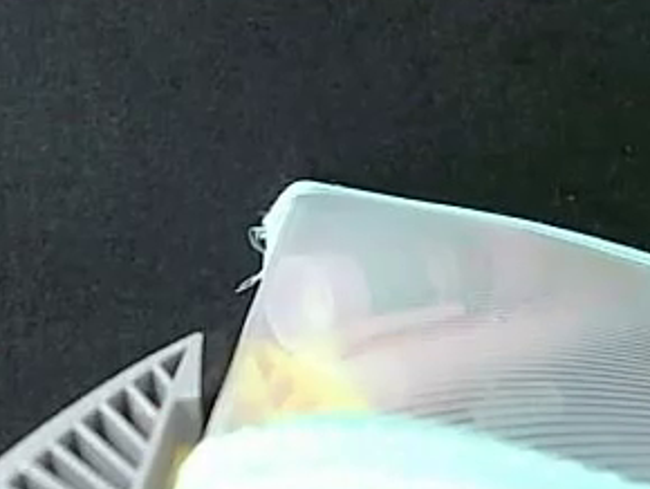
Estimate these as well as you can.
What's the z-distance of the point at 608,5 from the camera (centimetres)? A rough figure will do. approx. 26 cm
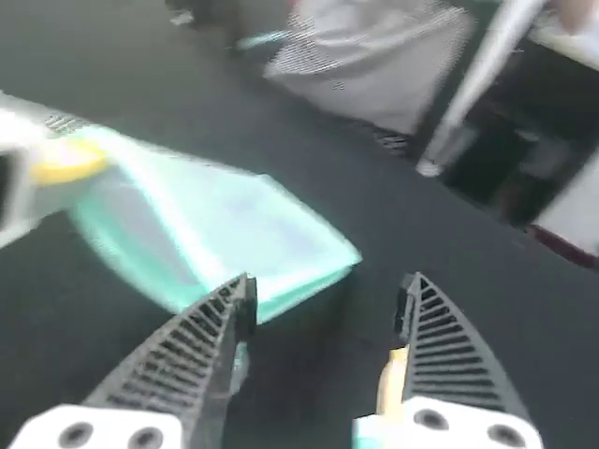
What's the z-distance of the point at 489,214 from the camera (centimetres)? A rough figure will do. approx. 45 cm
